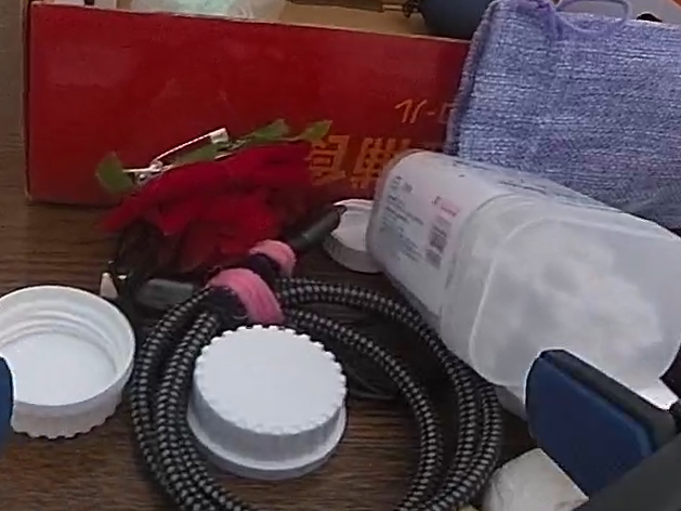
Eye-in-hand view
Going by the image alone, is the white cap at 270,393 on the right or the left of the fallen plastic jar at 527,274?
left
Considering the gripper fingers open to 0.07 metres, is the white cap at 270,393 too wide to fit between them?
No.
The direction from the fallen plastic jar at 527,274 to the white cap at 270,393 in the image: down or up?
down
